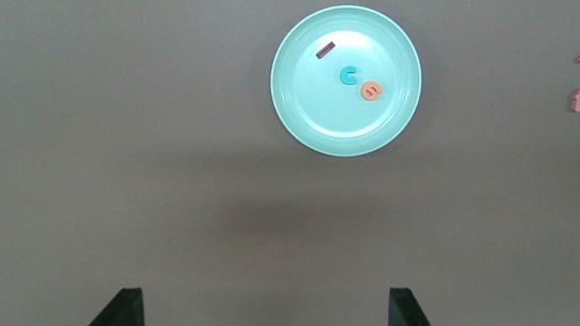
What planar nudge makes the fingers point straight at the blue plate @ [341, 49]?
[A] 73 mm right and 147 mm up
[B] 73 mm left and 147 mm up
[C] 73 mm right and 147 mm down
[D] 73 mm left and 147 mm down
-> [A] 73 mm right and 147 mm up
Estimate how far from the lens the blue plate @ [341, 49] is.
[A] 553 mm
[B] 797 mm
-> [A] 553 mm
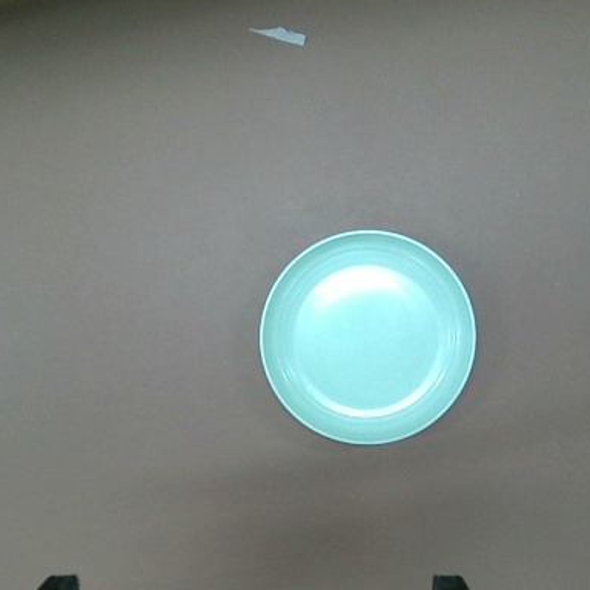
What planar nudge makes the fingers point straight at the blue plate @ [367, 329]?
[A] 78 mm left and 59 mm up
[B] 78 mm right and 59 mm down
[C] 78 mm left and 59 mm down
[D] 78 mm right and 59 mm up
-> [D] 78 mm right and 59 mm up
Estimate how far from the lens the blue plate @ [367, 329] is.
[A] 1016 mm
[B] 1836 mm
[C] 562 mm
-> [C] 562 mm
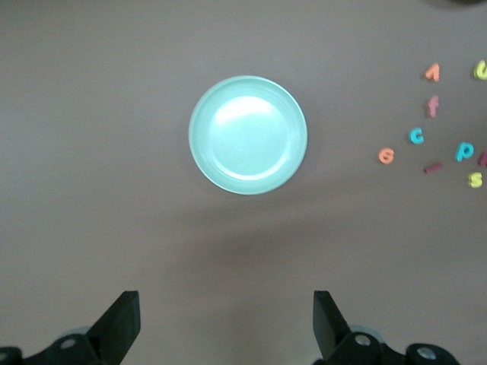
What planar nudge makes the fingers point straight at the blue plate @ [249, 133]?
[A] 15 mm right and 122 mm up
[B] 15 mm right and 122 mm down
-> [A] 15 mm right and 122 mm up
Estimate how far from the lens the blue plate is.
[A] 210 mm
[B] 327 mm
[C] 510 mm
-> [C] 510 mm
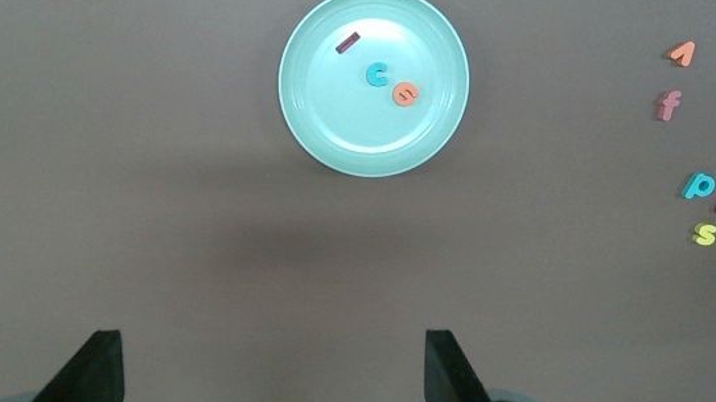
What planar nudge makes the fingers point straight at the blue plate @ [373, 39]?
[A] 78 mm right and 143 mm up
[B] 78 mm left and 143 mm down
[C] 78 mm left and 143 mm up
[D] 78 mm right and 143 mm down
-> [A] 78 mm right and 143 mm up
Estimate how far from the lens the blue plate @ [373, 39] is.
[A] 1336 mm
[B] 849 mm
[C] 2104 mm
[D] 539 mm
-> [D] 539 mm
